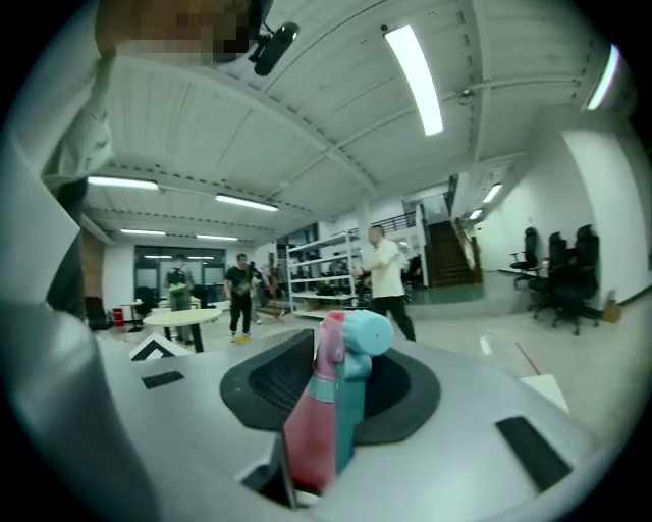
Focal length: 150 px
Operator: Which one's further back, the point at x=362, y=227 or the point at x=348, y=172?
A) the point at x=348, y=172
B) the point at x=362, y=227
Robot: B
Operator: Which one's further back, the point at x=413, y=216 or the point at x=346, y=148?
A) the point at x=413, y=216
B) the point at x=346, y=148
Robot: A
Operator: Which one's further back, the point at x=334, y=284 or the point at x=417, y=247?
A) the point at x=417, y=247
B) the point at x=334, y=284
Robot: A
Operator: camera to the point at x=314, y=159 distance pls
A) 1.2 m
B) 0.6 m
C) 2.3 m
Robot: C
